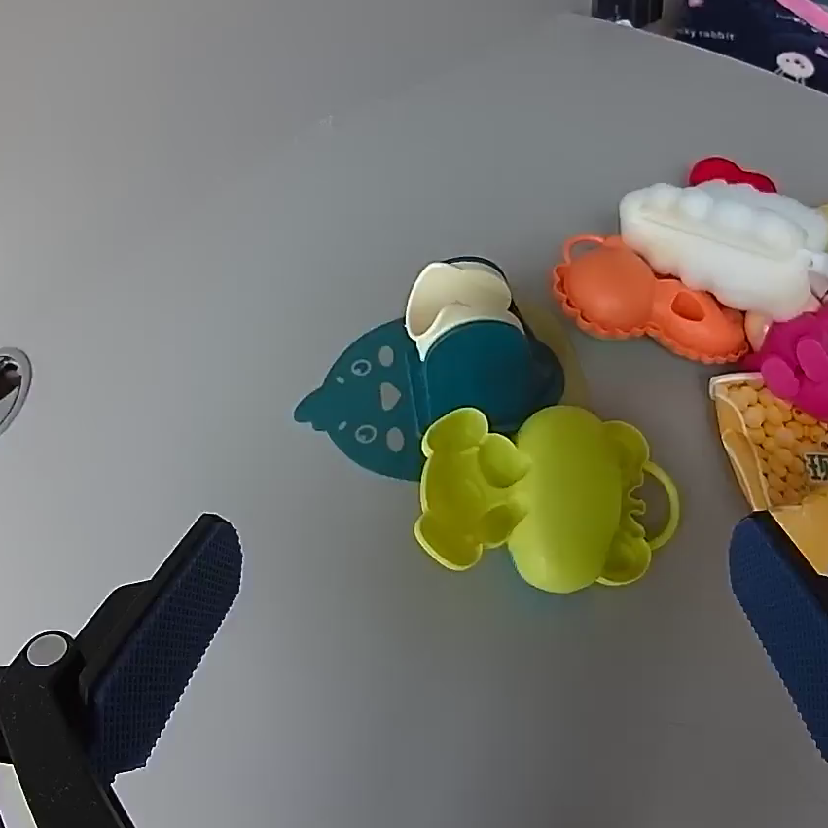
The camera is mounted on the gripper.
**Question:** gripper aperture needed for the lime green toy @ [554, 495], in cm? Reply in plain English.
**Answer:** Width-wise, the lime green toy @ [554, 495] comes in at 5.2 centimeters.

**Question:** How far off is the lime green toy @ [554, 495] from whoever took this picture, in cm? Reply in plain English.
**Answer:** The lime green toy @ [554, 495] sits 16.1 centimeters from the camera.

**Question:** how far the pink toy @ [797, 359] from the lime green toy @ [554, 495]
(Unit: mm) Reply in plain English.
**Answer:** The pink toy @ [797, 359] and the lime green toy @ [554, 495] are 92 millimeters apart.

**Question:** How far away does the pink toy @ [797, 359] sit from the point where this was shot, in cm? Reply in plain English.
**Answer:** The depth of the pink toy @ [797, 359] is 17.8 centimeters.

